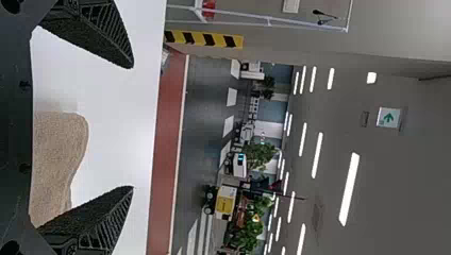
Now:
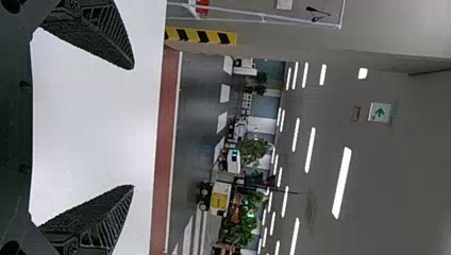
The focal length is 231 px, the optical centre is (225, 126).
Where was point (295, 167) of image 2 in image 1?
[302, 172]
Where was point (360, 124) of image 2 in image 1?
[368, 130]
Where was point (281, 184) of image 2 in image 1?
[287, 189]
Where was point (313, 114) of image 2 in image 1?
[320, 119]
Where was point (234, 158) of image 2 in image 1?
[240, 162]
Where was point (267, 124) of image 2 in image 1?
[274, 129]
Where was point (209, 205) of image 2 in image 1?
[214, 209]
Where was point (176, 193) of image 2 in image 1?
[180, 196]
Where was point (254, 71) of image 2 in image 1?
[262, 75]
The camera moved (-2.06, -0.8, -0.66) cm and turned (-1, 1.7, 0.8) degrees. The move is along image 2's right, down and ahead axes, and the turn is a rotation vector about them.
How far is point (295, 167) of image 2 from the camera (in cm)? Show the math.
Match in image 1: (302, 172)
Lens distortion: small
With the camera's turn undone = (302, 172) rotated by (1, -1.7, -0.8) degrees = (295, 166)
Disparity in y = 166 - 167 = -1 px, too small to triangulate
Estimated depth ≈ 822.8 cm
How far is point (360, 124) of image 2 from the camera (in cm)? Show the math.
Match in image 1: (368, 130)
Lens distortion: small
With the camera's turn undone = (368, 130) rotated by (1, -1.7, -0.8) degrees = (359, 124)
Disparity in x = 359 - 360 = -1 px, too small to triangulate
Estimated depth ≈ 365.6 cm
